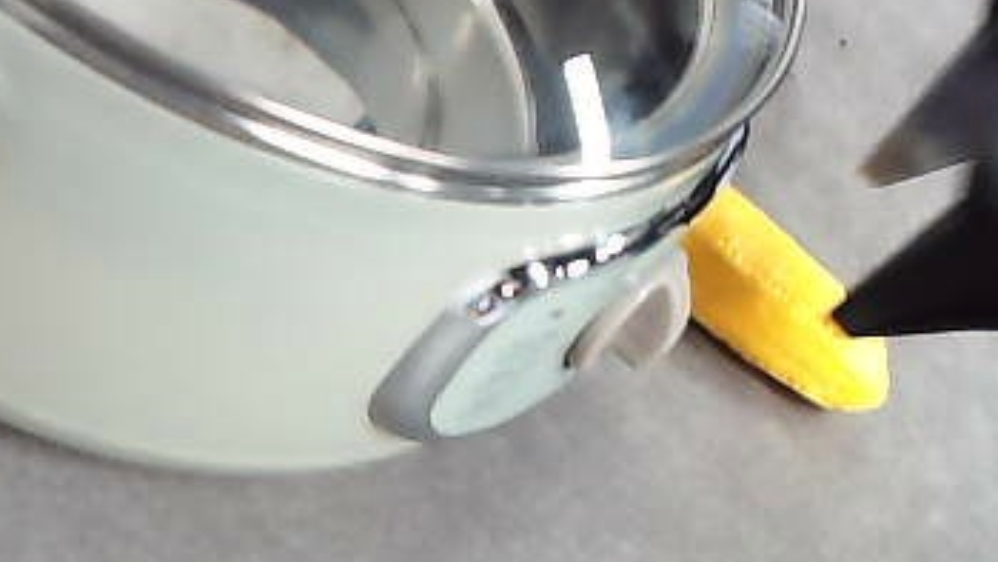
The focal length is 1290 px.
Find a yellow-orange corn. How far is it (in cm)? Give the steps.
Position in the image: (782, 312)
Edges: (744, 364), (825, 273)
Apparent size = sqrt((825 - 744)^2 + (364 - 273)^2) = 122 px
Actual size: about 4.2 cm
Distance = focal length * actual size / apparent size = 1290 * 4.2 / 122 = 44.4 cm
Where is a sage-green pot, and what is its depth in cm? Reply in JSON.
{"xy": [101, 255], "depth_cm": 23.9}
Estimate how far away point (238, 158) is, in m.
0.219
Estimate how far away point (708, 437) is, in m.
0.432
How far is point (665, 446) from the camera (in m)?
0.420
